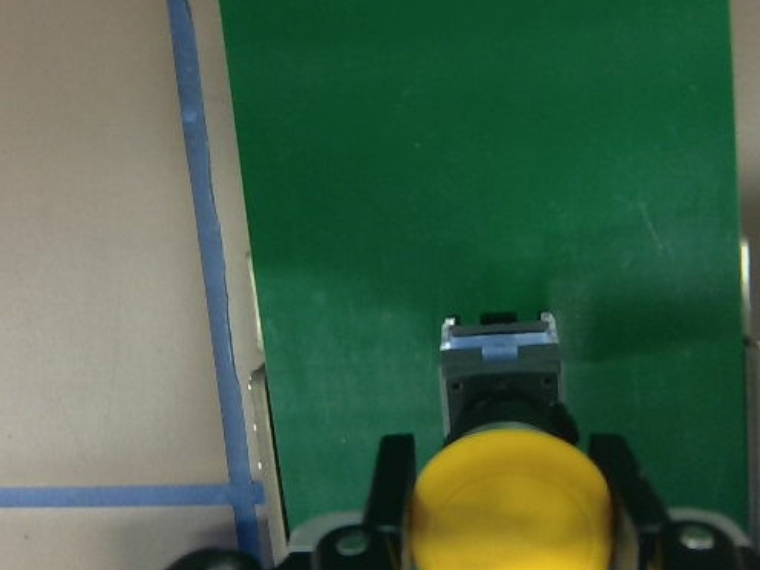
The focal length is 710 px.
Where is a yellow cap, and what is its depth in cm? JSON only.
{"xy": [511, 512], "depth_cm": 13.4}
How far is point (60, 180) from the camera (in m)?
0.303
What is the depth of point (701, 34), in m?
0.203
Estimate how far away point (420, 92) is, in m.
0.214
